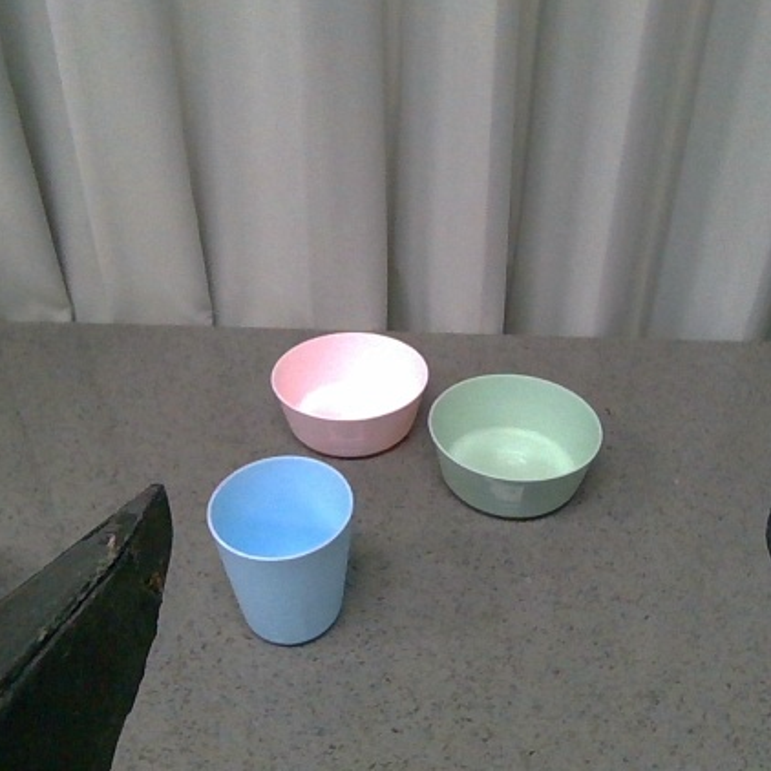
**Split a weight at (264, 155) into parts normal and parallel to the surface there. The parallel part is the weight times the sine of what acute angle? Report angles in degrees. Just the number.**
88

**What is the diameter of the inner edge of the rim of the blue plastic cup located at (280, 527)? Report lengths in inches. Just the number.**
2.7

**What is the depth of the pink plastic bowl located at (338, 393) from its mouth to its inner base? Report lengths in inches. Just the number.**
1.8

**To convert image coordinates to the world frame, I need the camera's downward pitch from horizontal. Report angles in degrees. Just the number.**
33

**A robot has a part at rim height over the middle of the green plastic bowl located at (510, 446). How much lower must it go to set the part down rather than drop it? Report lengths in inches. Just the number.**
1.8

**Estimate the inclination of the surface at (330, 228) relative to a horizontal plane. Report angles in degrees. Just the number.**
85

